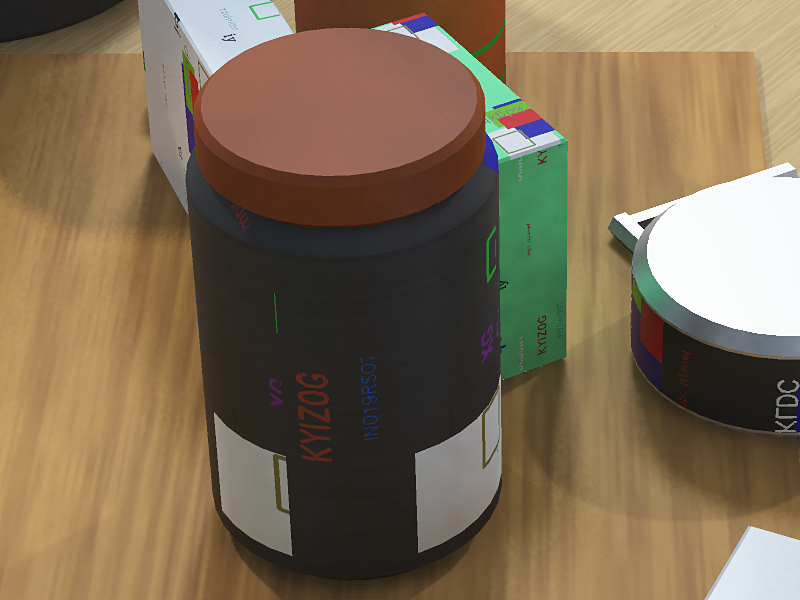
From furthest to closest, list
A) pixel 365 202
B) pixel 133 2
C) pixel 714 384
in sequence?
pixel 133 2 > pixel 714 384 > pixel 365 202

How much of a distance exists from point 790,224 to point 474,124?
155 mm

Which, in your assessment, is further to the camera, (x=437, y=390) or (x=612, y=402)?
(x=612, y=402)

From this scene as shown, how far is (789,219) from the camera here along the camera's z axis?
829mm

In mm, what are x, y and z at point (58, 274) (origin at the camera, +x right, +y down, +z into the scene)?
(-103, -8, 877)

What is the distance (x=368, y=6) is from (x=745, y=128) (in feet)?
0.45

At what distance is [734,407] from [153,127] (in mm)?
224

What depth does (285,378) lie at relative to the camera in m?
0.72

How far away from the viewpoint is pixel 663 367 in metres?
0.81

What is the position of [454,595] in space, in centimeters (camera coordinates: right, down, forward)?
(1.4, 7.7, 75.6)

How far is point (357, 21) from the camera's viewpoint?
2.883 feet

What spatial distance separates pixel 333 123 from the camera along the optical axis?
70.4 cm

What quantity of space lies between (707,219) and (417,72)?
14.0 cm

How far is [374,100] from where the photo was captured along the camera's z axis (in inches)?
28.04

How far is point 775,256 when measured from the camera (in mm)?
814

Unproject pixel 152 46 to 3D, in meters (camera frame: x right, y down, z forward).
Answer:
(-0.076, -0.078, 0.892)

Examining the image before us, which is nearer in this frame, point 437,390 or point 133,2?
point 437,390

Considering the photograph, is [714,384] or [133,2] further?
[133,2]

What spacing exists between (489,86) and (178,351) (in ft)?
0.39

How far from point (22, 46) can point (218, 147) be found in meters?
0.31

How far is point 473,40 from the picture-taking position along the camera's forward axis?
890 millimetres

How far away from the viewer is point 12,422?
2.690 feet

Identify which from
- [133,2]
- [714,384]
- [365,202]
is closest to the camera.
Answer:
[365,202]
